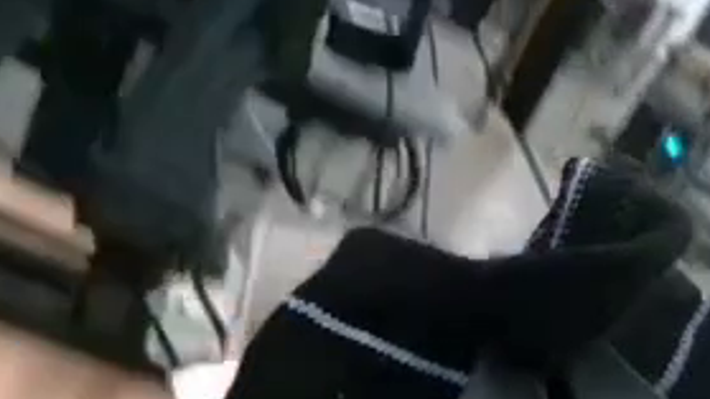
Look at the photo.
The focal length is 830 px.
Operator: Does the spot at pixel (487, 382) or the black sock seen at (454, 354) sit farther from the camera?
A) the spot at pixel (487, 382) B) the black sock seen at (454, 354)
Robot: B
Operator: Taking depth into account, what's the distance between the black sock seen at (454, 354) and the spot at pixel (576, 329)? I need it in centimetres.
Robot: 1.7 centimetres
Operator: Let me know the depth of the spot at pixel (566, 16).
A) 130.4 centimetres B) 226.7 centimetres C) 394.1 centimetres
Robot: C
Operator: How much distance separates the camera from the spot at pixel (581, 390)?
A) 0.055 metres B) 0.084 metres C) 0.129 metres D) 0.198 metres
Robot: B
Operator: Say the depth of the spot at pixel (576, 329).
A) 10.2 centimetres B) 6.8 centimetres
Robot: A
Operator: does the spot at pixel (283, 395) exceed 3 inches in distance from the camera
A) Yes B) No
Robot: A
